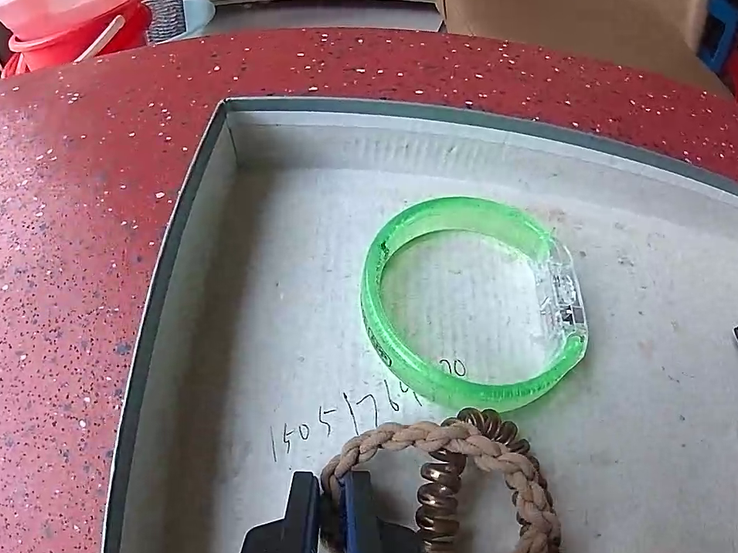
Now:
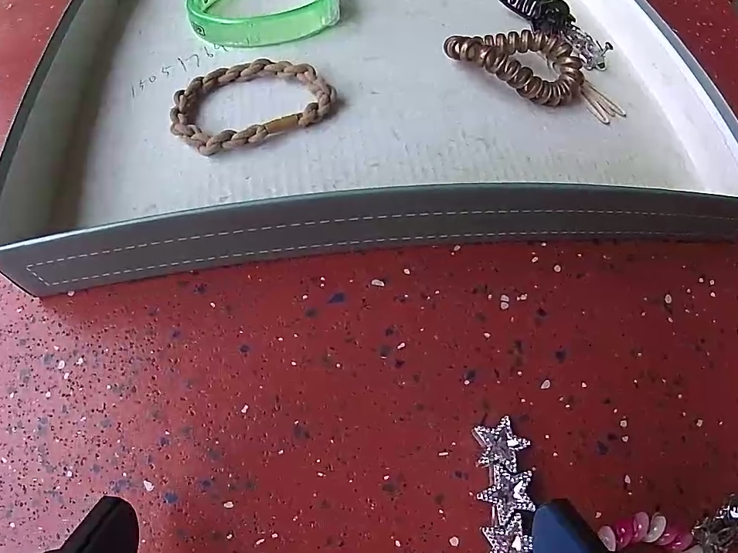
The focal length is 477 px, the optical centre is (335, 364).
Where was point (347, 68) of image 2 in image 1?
[574, 475]
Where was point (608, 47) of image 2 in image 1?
out of view
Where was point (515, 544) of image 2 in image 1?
out of view
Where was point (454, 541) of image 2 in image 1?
out of view
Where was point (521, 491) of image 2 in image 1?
out of view
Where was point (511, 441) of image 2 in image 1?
out of view
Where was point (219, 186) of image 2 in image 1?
out of view
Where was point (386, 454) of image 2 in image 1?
out of view
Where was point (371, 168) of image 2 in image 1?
out of view
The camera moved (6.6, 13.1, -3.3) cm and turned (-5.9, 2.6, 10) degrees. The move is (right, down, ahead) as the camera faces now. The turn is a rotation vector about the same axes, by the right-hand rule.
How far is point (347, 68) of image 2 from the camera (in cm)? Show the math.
In image 1: (574, 475)
Lens distortion: too large to triangulate
Depth ≈ 17.0 cm
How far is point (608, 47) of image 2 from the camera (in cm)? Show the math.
In image 1: out of view, so can't triangulate
Depth ≈ 18.7 cm
